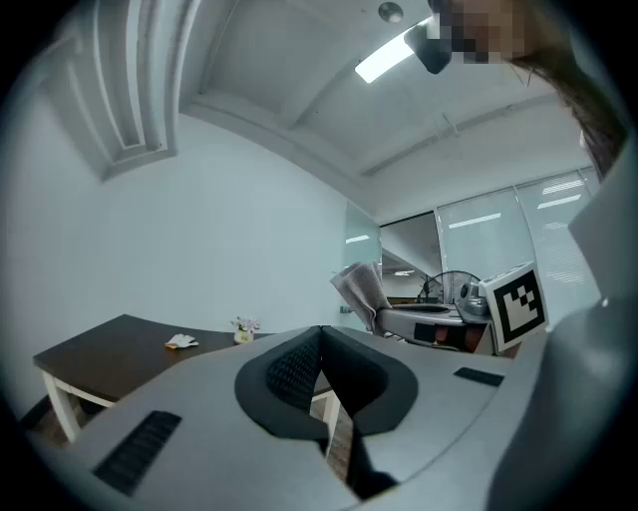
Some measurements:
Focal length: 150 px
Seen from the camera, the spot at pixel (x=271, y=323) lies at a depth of 124 centimeters.
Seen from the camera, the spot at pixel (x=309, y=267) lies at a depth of 162 centimeters.
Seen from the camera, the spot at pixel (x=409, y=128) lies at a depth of 201 centimeters.
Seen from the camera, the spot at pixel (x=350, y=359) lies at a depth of 7 centimeters.
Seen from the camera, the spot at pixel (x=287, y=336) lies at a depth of 9 centimeters.
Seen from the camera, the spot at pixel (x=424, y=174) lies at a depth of 215 centimeters.
